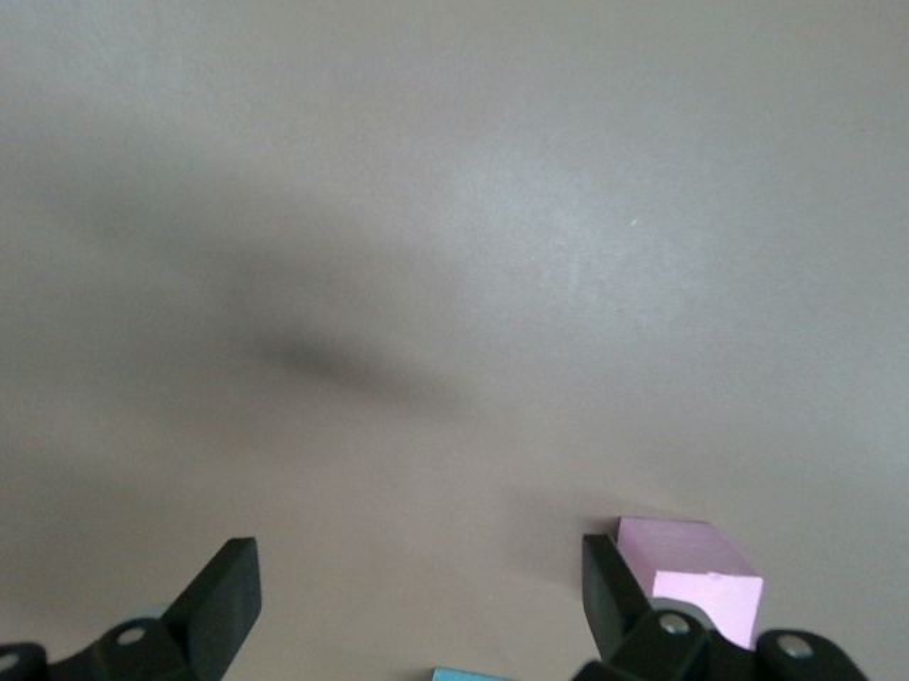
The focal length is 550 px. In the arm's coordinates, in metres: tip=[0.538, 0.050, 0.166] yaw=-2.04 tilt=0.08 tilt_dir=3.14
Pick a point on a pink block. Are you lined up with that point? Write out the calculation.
Pink block: pixel (683, 561)
Where the gripper would land: (427, 390)
Offset right in the image ≈ 0.143 m
Offset up in the image ≈ -0.091 m
Image right, in the arm's axes = (cos(yaw), sin(yaw)) = (cos(-2.04), sin(-2.04)) = (-0.452, -0.892)
Image up, in the arm's axes = (-sin(yaw), cos(yaw)) = (0.892, -0.452)
Move = offset right × image right + offset up × image up = 0.143 × (-0.452, -0.892) + (-0.091) × (0.892, -0.452) = (-0.146, -0.086) m
New position = tip + move = (0.538, 0.050) + (-0.146, -0.086) = (0.392, -0.036) m
Distance to move = √((-0.146)² + (-0.086)²) = 0.169 m
Lined up (within 0.02 m)? 0.169 ≥ 0.02, so no
